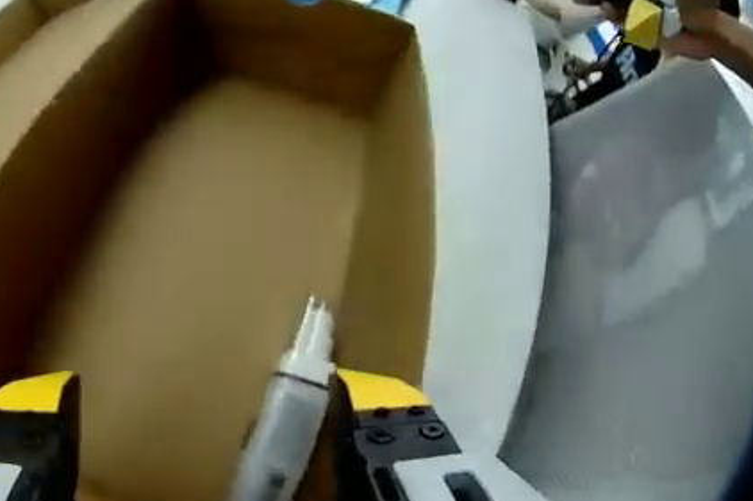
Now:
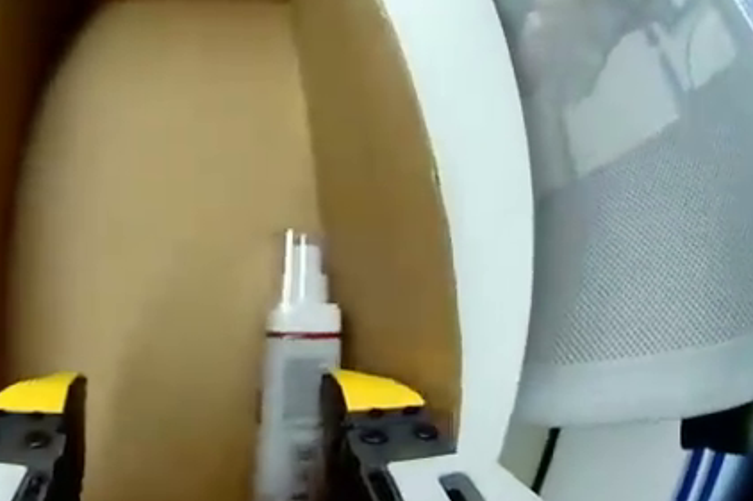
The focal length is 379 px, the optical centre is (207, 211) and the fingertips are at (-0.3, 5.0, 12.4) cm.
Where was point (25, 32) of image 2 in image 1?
[156, 75]
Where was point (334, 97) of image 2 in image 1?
[382, 204]
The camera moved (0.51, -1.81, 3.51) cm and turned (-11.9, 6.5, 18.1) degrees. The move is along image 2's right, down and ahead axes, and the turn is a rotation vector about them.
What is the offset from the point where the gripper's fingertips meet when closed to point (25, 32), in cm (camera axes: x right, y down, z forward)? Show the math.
In image 1: (156, 75)
Lens distortion: too large to triangulate
Depth by eye: about 16.4 cm
Right of the camera: about -9.4 cm
Down from the camera: about -9.3 cm
From the fingertips = (right, down, depth) - fingertips = (-9.4, -9.3, 16.4) - (-0.3, 5.0, 12.4) = (-9.1, -14.3, 4.0) cm
Would the fingertips close on that exact spot? no
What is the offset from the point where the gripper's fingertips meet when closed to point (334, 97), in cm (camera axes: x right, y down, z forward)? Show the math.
In image 1: (382, 204)
Lens distortion: too large to triangulate
Depth by eye: about 15.2 cm
Right of the camera: about 5.5 cm
Down from the camera: about -5.0 cm
From the fingertips = (right, down, depth) - fingertips = (5.5, -5.0, 15.2) - (-0.3, 5.0, 12.4) = (5.8, -10.0, 2.8) cm
Would the fingertips close on that exact spot? no
